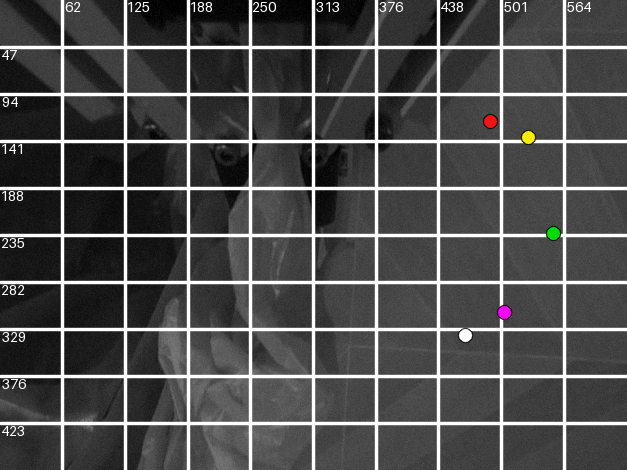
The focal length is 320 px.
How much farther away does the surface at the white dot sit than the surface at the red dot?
The gap is 13.4cm.
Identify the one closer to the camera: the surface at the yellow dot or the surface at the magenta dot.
The surface at the yellow dot, it seems.
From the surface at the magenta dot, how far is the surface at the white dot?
Around 6.8cm, point to point.
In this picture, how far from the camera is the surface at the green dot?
Around 47.2cm.
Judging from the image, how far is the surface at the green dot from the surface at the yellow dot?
Close to 12.9cm.
